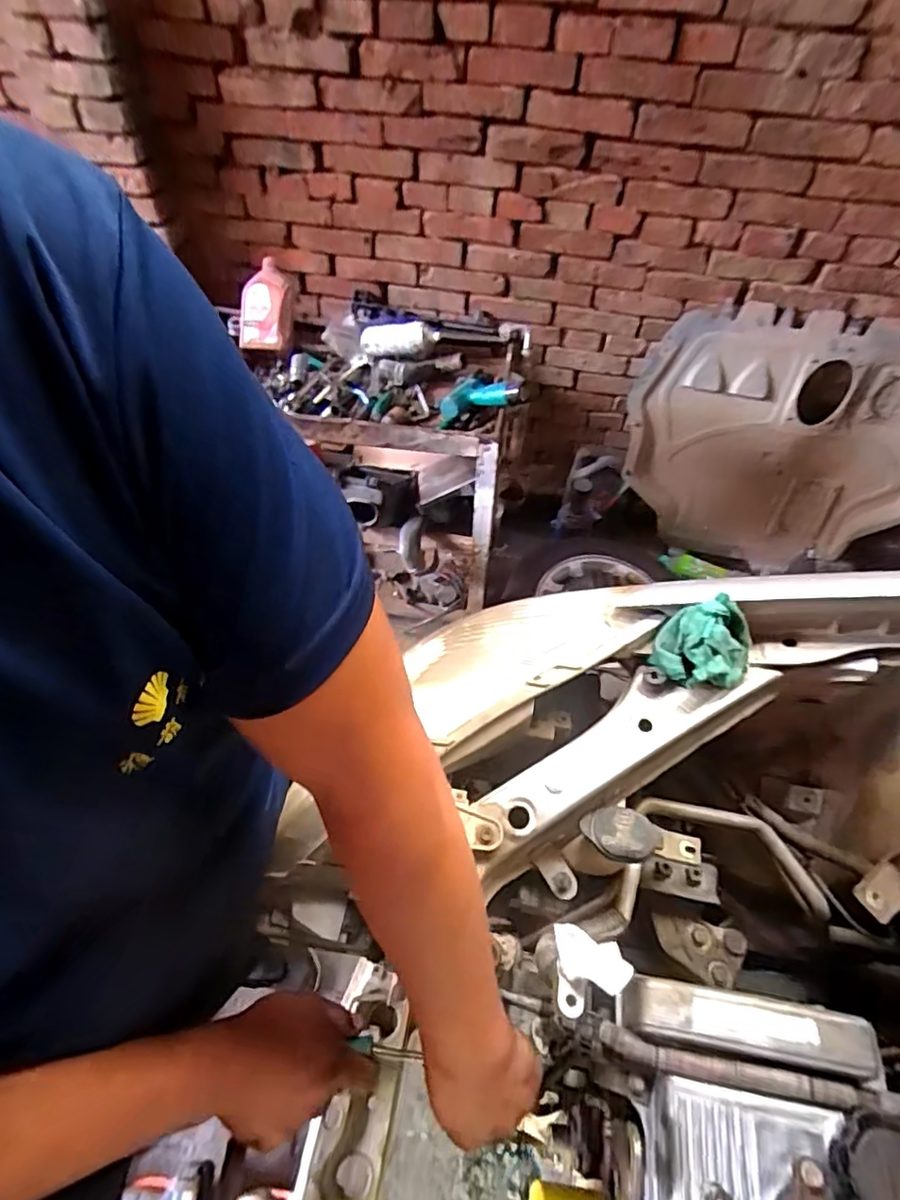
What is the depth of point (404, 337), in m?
1.298
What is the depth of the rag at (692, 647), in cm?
51.4
